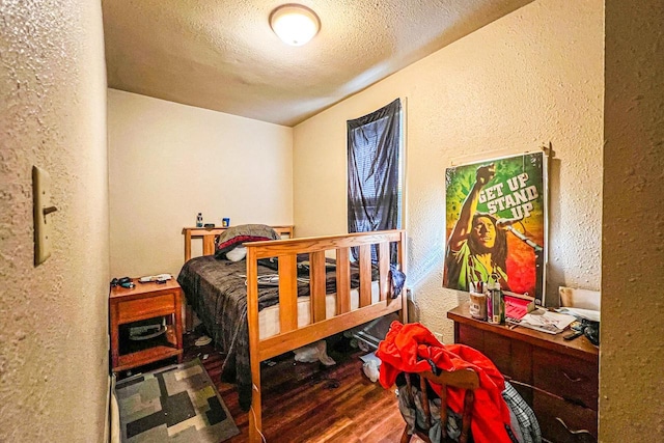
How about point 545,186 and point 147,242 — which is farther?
point 147,242

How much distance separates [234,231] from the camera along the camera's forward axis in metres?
3.10

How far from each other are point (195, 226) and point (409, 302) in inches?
96.9

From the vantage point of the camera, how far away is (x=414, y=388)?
1112 mm

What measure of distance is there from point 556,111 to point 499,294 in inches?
44.0

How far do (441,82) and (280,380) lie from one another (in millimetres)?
2611

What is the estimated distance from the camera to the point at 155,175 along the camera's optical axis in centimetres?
294

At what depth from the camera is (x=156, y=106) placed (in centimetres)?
295

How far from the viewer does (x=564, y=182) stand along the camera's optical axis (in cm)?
159

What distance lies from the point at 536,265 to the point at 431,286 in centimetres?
78

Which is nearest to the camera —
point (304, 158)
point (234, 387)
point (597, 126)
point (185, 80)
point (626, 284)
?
point (626, 284)

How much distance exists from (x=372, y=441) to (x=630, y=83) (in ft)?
5.95

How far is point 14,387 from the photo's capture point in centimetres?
30

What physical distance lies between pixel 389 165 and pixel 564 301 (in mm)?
1587

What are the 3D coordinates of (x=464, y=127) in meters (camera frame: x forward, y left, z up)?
(2.04, -0.97, 0.70)

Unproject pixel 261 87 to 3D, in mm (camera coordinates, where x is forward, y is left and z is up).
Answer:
(2746, 696, 1329)

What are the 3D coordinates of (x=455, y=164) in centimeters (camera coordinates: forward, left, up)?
(207, -93, 43)

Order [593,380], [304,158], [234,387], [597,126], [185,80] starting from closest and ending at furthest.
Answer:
[593,380] → [597,126] → [234,387] → [185,80] → [304,158]

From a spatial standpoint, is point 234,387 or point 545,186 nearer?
point 545,186

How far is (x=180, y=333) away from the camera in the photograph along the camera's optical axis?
7.62ft

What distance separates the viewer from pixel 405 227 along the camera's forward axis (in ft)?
8.08

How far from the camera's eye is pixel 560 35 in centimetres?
159

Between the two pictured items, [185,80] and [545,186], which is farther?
[185,80]
